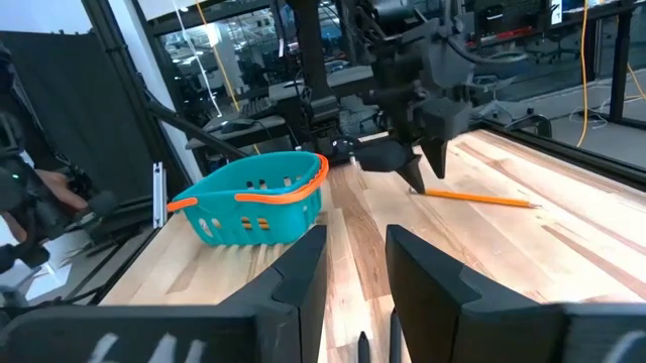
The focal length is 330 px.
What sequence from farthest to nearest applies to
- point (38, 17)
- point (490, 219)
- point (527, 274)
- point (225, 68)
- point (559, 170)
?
1. point (225, 68)
2. point (38, 17)
3. point (559, 170)
4. point (490, 219)
5. point (527, 274)

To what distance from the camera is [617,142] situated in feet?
8.184

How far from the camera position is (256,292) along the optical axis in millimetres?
61

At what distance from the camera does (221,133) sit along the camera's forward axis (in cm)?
116.6

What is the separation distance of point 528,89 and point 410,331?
13.583 feet

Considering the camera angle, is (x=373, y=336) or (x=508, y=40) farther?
(x=508, y=40)

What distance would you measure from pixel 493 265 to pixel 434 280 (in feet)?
1.083

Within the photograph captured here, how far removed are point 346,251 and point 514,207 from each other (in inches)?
9.33

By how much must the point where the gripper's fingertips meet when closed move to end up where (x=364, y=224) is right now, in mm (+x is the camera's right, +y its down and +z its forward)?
(46, 44, 385)

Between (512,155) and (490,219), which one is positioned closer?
(490,219)

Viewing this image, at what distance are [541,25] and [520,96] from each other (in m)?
1.190

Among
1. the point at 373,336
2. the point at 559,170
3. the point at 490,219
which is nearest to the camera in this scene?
the point at 373,336

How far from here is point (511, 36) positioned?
8.194ft

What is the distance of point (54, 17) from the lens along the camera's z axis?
87.24 inches

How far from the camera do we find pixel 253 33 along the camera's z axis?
3.262 metres

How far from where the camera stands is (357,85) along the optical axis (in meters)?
1.180

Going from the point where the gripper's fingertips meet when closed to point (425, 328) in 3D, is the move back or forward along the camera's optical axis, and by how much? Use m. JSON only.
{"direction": "back", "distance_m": 0.034}

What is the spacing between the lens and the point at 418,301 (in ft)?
0.258

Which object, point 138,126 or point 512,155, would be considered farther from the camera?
point 138,126

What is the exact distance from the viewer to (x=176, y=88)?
11.006ft

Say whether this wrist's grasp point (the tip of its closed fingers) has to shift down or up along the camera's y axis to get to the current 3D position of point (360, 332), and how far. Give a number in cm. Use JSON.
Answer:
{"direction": "down", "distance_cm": 12.1}

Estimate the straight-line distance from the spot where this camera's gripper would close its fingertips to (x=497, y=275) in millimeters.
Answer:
292

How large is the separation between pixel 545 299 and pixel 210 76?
11.708 ft

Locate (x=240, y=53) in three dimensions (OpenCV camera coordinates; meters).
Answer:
(-0.878, -1.307, 3.306)

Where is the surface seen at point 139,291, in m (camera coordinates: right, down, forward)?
(-0.269, 0.157, 0.464)

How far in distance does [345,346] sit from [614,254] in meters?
0.286

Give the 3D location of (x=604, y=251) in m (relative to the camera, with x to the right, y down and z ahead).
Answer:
(0.286, 0.071, 0.334)
